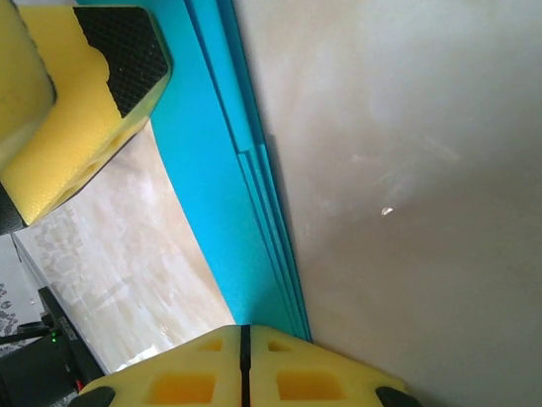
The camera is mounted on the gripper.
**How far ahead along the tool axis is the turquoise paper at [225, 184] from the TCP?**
10 millimetres

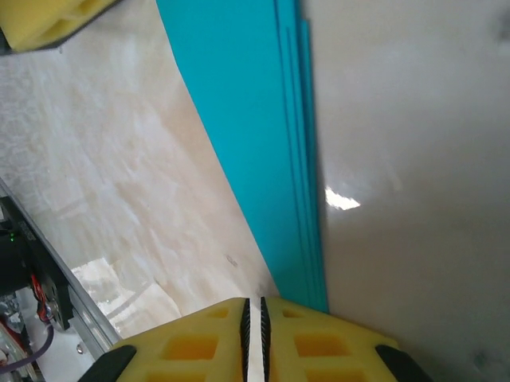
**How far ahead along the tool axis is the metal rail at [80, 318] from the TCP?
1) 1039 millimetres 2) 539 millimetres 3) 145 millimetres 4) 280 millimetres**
3) 145 millimetres

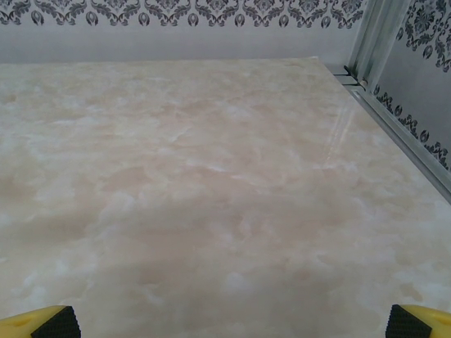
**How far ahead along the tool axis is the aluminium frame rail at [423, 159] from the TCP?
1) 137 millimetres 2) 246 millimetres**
2) 246 millimetres

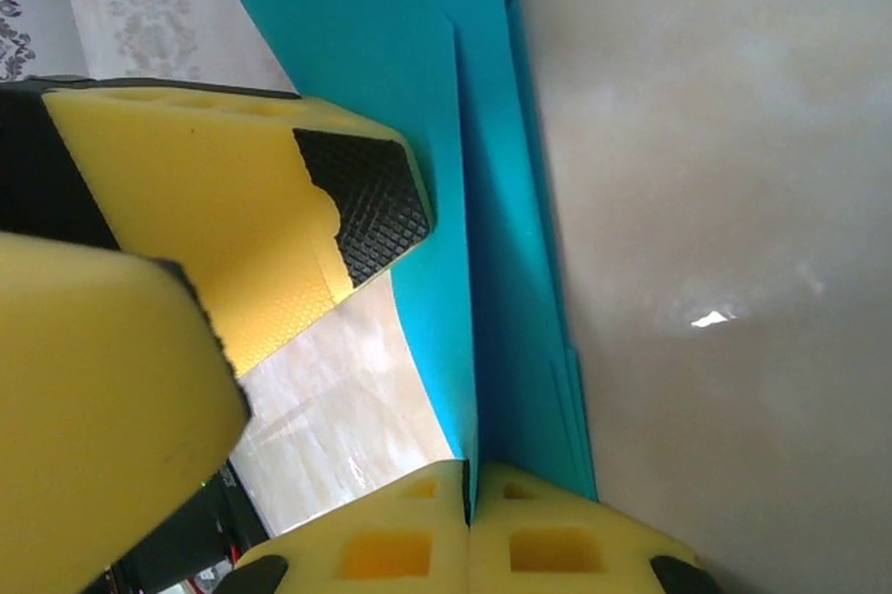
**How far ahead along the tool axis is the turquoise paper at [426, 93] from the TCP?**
11 millimetres

